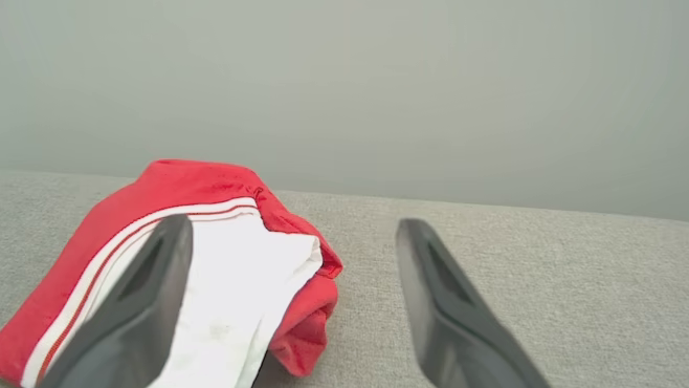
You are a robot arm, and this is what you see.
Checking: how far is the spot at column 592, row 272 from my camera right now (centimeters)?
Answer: Close to 38.5 cm.
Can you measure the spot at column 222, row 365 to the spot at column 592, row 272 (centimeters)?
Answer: Just about 28.6 cm.
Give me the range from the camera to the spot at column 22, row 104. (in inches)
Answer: 27.4 in.
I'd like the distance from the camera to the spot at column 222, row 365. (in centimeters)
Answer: Maybe 20.7 cm.
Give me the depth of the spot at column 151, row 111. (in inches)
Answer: Approximately 26.6 in.
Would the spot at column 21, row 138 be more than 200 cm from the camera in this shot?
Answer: no
